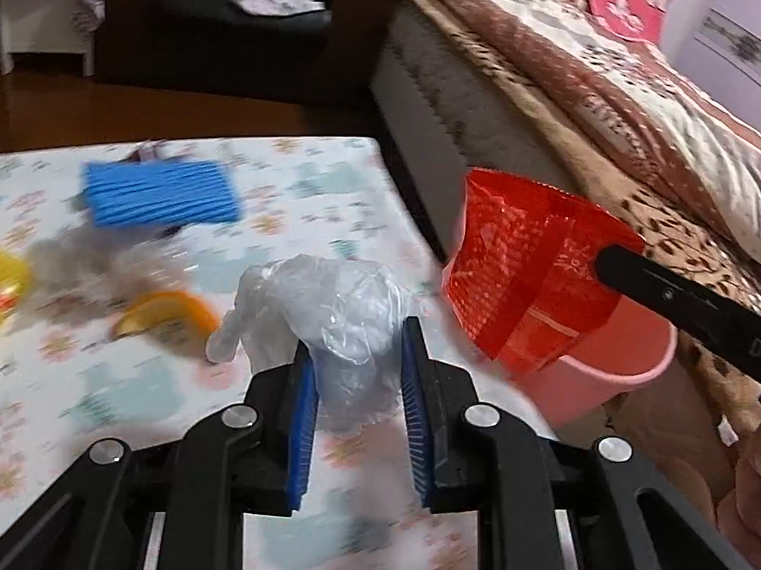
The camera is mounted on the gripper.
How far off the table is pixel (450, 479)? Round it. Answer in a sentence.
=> Its height is 0.15 m.
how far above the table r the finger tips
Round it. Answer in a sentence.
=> The tips are 0.11 m up.
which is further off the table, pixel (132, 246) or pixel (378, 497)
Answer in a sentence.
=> Pixel (132, 246) is higher.
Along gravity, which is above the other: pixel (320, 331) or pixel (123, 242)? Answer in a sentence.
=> Pixel (320, 331) is higher.
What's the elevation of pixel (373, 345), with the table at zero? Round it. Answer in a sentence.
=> It's 0.13 m up.
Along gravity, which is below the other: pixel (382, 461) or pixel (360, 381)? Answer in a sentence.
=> It's pixel (382, 461).
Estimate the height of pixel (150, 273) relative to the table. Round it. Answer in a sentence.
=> It's 0.03 m up.
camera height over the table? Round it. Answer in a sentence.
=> The camera is at 0.22 m.
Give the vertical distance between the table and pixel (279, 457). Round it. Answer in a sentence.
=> Its height is 0.14 m.
